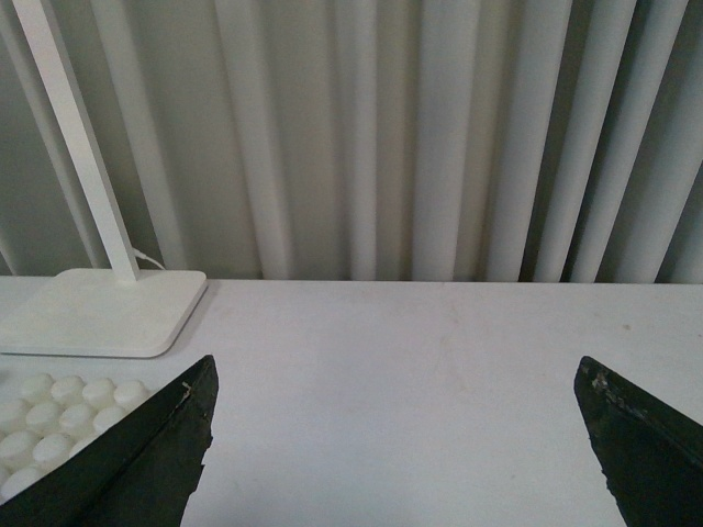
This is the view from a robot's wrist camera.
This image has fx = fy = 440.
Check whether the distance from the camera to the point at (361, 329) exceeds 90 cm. No
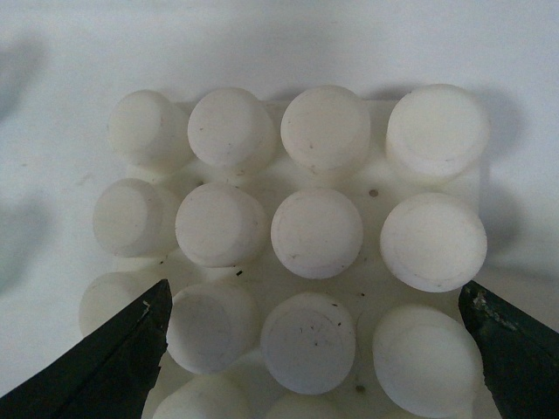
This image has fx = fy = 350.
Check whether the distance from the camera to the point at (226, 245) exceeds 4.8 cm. Yes
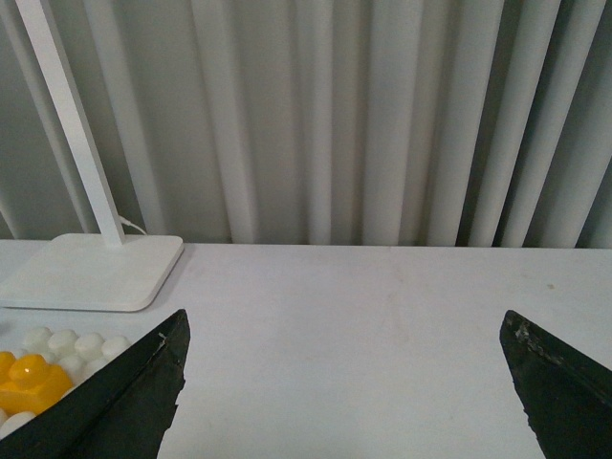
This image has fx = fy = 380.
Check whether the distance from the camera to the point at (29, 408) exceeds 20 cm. Yes
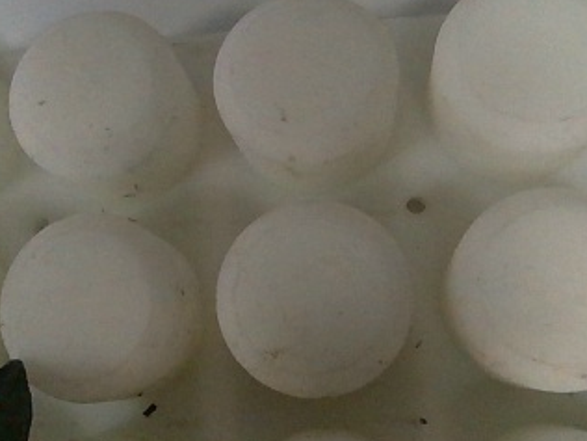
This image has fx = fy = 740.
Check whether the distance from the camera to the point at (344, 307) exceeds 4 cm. Yes
